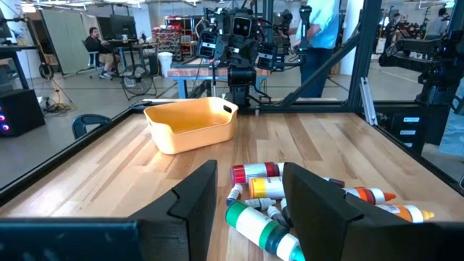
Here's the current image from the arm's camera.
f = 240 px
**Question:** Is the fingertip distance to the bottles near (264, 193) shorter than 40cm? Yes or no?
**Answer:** yes

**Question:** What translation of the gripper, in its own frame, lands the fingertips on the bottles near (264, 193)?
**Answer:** right 3.6cm, down 15.0cm and forward 20.3cm

